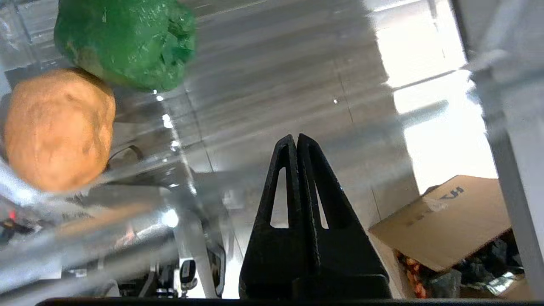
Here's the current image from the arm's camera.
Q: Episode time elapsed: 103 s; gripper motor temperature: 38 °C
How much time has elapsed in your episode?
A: 103 s
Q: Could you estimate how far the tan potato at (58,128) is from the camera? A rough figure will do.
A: 180 millimetres
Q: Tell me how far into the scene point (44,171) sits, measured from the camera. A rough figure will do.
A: 179 millimetres
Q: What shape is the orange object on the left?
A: It is a roughly round, slightly lumpy ball shape.
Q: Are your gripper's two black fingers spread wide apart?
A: No, they're nearly together.
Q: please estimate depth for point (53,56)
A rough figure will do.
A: 270 millimetres
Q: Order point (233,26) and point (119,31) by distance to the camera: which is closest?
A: point (119,31)
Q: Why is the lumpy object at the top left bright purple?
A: It isn't purple; the lumpy object at the top left is green.
